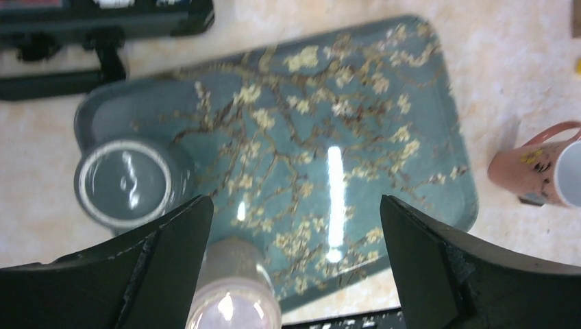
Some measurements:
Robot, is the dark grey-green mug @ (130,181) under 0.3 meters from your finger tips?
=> Yes.
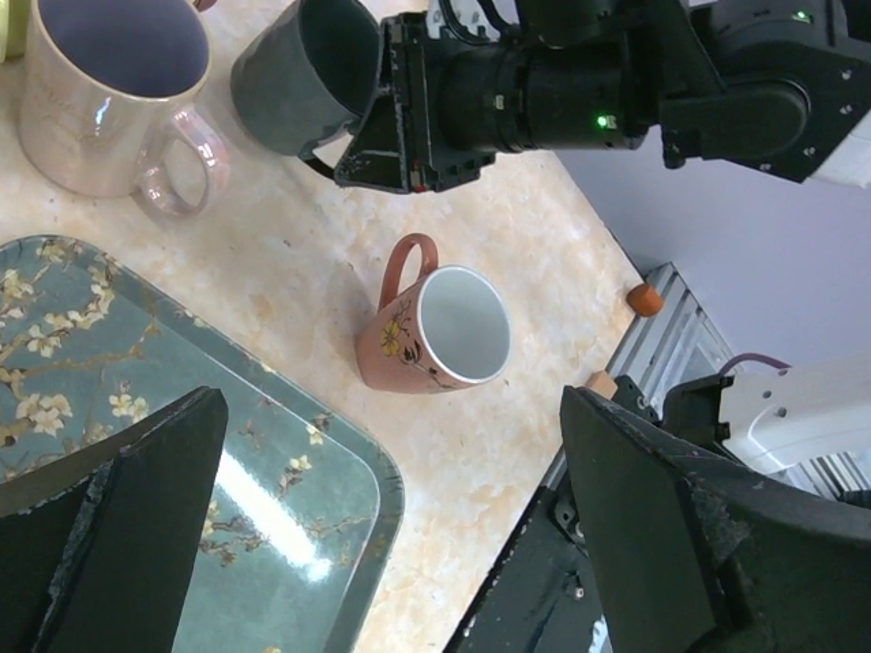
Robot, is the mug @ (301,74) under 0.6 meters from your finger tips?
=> Yes.
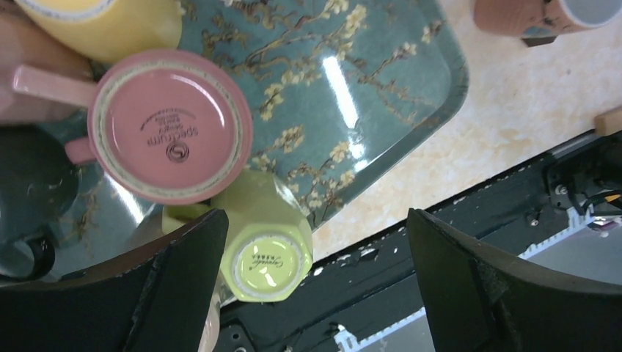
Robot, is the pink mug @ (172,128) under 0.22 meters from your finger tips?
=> Yes.
